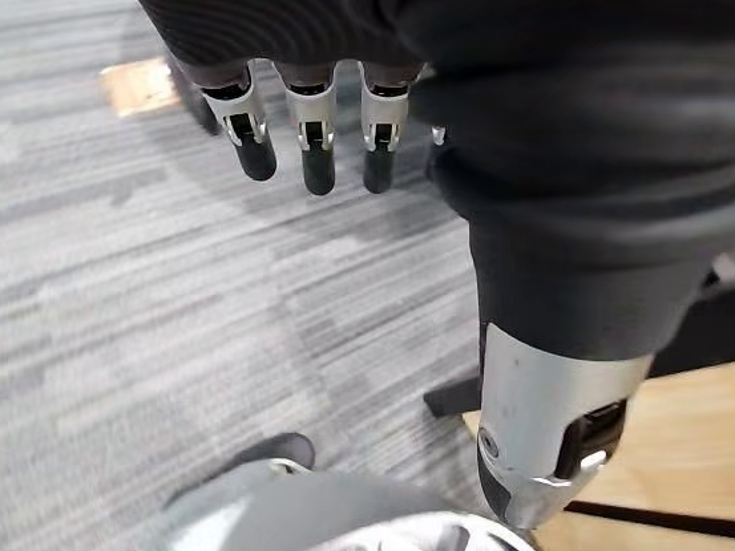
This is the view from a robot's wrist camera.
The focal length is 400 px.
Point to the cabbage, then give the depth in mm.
I can't answer that: there isn't a cabbage in the photo.
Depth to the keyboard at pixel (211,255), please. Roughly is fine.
I don't see a keyboard.
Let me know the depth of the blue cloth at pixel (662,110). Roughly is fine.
I don't see any blue cloth in this image.
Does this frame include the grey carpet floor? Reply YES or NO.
YES.
